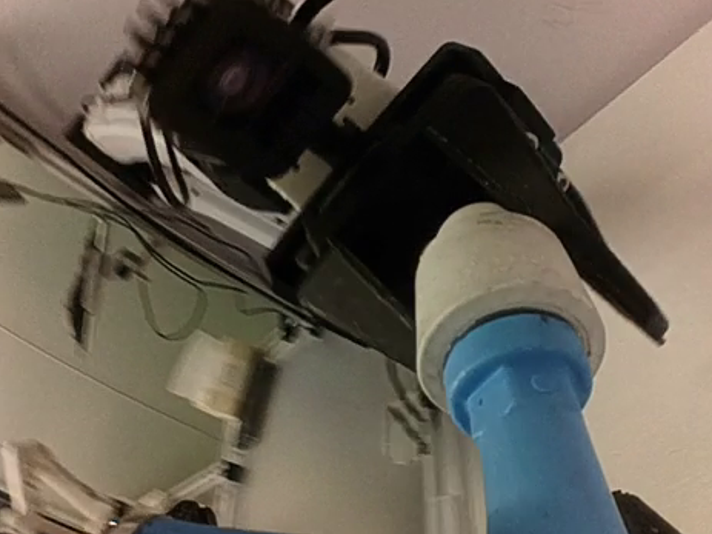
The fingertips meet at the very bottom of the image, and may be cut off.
Q: Which horizontal and vertical shift centers the end effector on the white fitting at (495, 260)?
1. 1.6 cm to the right, then 4.2 cm up
2. 1.6 cm to the right, then 4.2 cm down
A: 1
Q: Given the gripper's current pointing direction, how far ahead of the fingertips is the white fitting?
1. 3.4 cm
2. 1.2 cm
3. 0.7 cm
4. 2.0 cm
A: 1
